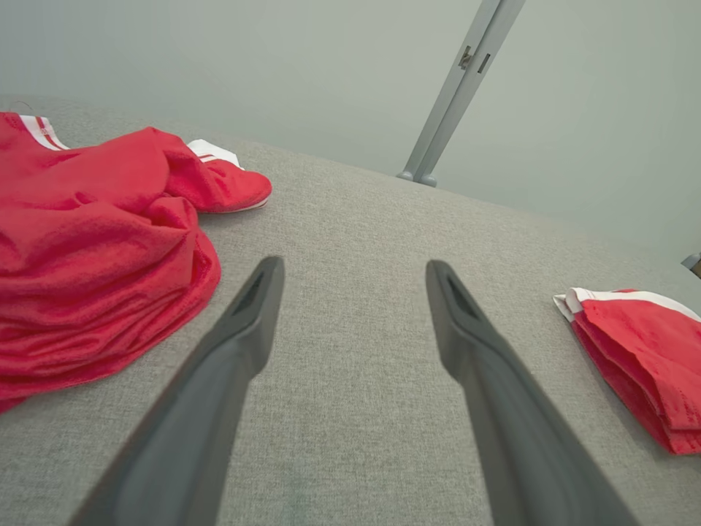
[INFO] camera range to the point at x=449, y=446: 8.1 inches
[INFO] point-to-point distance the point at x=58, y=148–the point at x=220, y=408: 11.0 inches
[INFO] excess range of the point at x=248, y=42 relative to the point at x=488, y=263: 6.5 inches
